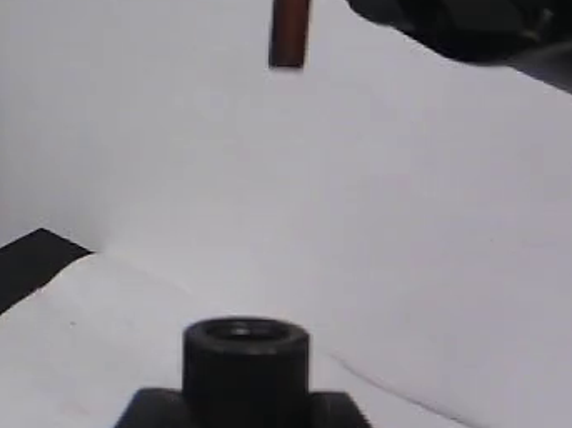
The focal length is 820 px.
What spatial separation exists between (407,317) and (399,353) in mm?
41

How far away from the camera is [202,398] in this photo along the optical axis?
10.5cm

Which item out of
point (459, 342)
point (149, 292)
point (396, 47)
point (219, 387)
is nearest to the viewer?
point (219, 387)

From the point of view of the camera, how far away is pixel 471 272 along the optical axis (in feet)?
2.282

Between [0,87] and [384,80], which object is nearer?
[384,80]

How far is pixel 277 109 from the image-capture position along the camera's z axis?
0.697 m

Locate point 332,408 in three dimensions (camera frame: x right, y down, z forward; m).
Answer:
(0.006, 0.026, 0.109)

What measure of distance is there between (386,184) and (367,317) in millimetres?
135

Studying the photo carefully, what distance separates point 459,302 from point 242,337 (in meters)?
0.622

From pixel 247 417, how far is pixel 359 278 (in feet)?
2.104

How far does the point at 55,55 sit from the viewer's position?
761 mm

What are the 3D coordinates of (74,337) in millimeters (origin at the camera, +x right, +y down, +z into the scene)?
(-190, 111, 728)

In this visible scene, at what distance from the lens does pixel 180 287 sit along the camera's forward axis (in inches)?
32.41

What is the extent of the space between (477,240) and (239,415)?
60.1cm

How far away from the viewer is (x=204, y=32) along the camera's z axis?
689mm

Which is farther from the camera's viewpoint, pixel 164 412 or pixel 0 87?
pixel 0 87

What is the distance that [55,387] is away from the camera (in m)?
0.662

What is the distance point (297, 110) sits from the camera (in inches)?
27.20

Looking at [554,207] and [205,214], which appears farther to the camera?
[205,214]

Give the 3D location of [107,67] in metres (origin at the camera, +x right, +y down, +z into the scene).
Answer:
(-0.163, -0.134, 0.745)

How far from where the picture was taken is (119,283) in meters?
0.823

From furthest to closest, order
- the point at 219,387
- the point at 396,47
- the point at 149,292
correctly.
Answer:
the point at 149,292
the point at 396,47
the point at 219,387

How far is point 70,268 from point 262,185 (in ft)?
0.752
